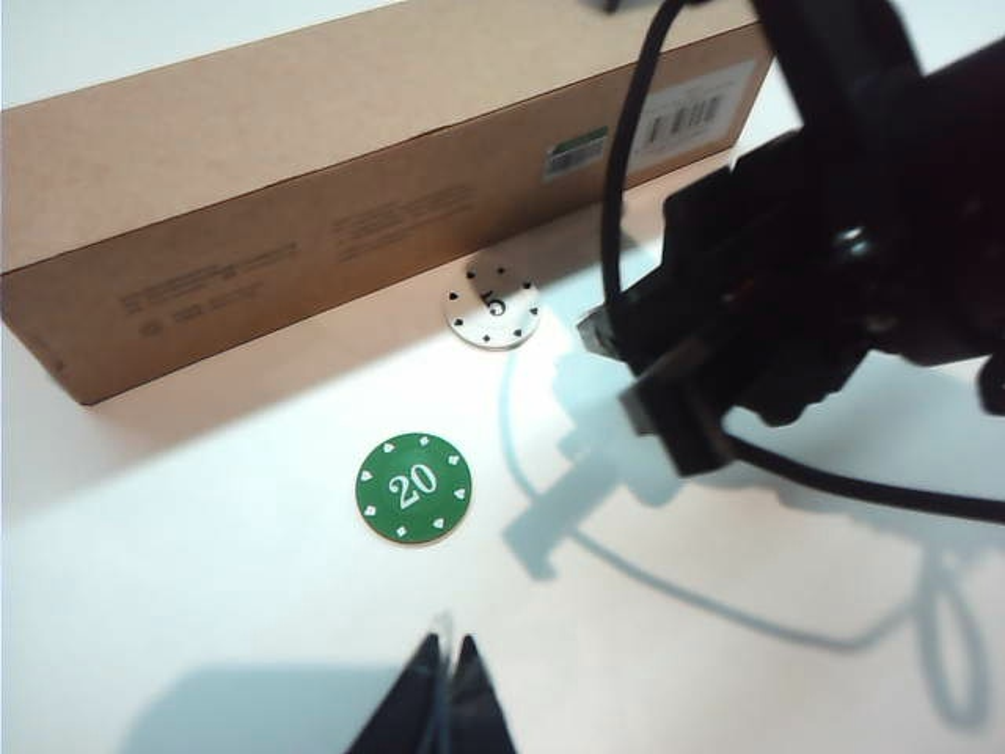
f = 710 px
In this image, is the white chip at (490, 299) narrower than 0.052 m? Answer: yes
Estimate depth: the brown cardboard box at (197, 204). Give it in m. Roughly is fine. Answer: about 0.20 m
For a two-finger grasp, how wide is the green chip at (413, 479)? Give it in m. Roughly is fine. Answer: about 0.04 m
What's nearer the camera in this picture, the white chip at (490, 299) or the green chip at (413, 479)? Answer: the green chip
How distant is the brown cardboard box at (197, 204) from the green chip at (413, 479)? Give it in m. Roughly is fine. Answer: about 0.11 m
